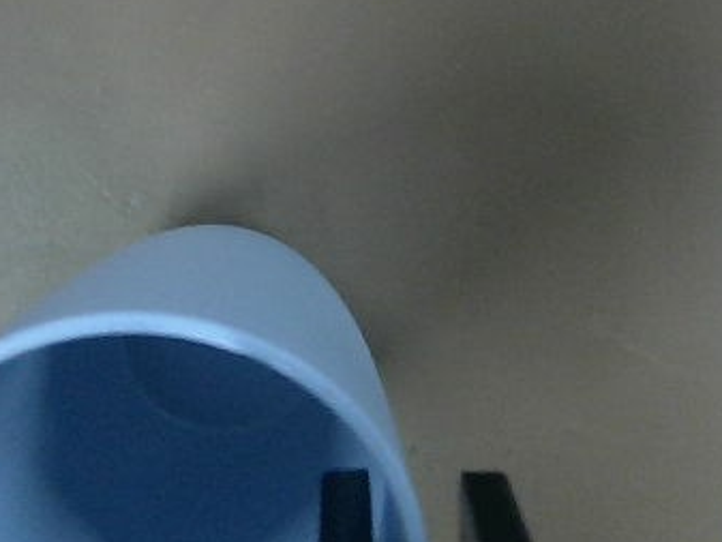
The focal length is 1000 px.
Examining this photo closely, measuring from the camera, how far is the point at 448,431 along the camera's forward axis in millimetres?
245

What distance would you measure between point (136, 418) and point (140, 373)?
1.1cm

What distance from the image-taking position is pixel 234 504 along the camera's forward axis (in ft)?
0.728

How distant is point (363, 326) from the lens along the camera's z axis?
9.32 inches

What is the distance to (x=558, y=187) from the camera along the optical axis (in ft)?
0.752

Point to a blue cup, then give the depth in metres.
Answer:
(146,498), 0.216 metres

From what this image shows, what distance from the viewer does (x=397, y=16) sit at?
21.8 centimetres

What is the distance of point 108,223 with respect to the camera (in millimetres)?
229

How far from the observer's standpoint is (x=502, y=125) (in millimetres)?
225

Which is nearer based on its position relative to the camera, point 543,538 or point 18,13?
point 18,13

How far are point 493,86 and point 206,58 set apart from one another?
0.213ft

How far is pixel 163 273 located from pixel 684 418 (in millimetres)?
140

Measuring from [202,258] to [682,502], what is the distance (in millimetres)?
140

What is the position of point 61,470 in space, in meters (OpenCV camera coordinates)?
(-0.059, 0.039, 0.200)

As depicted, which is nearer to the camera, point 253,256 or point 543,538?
point 253,256

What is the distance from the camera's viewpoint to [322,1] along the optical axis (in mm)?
217

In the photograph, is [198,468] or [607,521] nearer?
[198,468]

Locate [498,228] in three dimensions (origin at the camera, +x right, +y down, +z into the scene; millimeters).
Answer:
(32, -10, 232)
